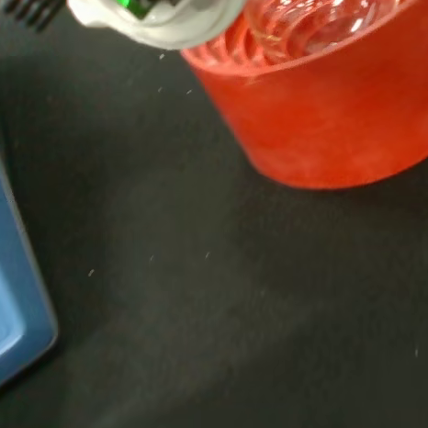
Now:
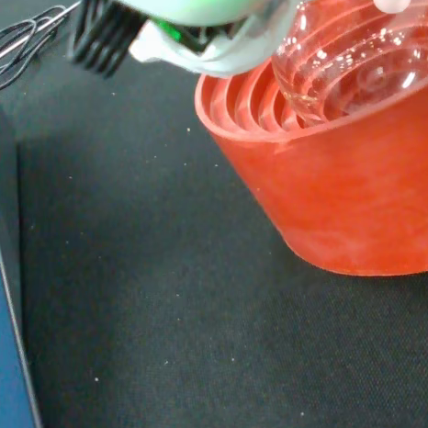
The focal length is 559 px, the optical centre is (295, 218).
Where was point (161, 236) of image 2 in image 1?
[140, 154]
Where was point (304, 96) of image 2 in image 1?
[270, 36]
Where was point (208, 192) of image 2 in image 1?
[181, 116]
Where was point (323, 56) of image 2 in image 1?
[287, 2]
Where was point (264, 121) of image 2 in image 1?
[236, 57]
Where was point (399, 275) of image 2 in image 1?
[342, 187]
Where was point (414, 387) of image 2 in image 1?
[348, 269]
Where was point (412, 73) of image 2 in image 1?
[360, 19]
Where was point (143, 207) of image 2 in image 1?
[122, 128]
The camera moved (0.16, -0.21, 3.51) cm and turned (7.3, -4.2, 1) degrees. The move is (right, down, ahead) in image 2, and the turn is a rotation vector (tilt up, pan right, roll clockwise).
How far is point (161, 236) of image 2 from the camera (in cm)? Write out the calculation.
In image 1: (140, 154)
Lens distortion: small
Corrected for the turn = (140, 154) rotated by (-7.3, 4.2, -1) degrees = (184, 228)
Disparity in x = 184 - 161 = 23 px
Pixels from centre = 184 - 295 = -111 px
Depth = (focal length · move right - pixels from centre · move ahead) / disparity = (559 · 0.16 - (-111) · 3.51) / 23 = (89.44 - (-389.61)) / 23 = 479.05 / 23 = 20.8 cm
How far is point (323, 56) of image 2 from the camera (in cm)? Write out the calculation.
In image 1: (287, 2)
Lens distortion: small
Corrected for the turn = (287, 2) rotated by (-7.3, 4.2, -1) degrees = (325, 80)
Disparity in y = 80 - 56 = 24 px
Pixels from centre = 80 - 218 = -138 px
Depth = (focal length · move down - pixels from centre · move ahead) / disparity = (559 · (-0.21) - (-138) · 3.51) / 24 = (-117.39 - (-484.38)) / 24 = 366.99 / 24 = 15.3 cm
